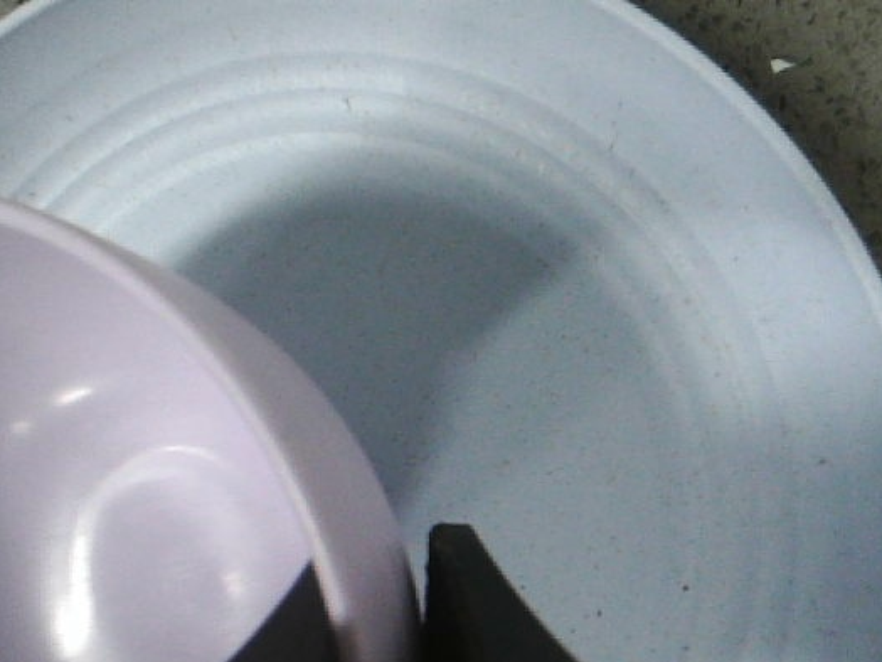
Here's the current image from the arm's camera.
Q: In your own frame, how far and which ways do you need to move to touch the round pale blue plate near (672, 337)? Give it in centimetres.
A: 5.3 cm to the right, 2.0 cm up, 5.5 cm forward
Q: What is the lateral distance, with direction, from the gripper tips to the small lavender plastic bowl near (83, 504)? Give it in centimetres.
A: 6.3 cm to the left
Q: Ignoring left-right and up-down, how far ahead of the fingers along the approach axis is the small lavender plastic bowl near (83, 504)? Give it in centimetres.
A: 4.5 cm
